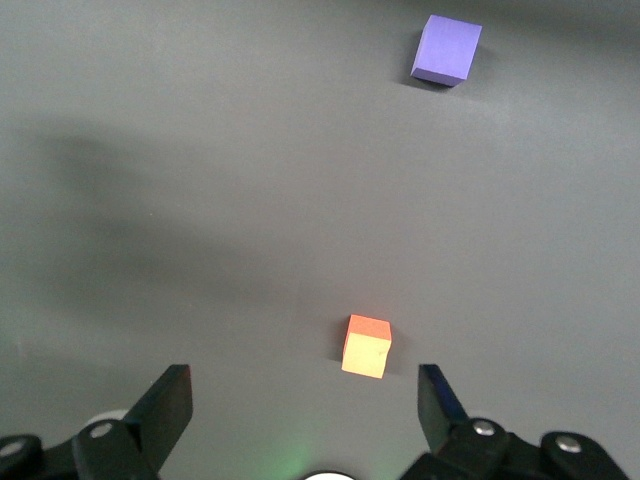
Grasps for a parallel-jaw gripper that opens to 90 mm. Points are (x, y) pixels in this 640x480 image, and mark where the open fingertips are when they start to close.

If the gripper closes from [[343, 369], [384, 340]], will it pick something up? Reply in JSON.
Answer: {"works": false, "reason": "finger_hits_object"}

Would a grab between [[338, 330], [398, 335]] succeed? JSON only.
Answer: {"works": true}

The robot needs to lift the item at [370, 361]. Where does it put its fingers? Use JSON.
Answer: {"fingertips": [[339, 339], [391, 350]]}

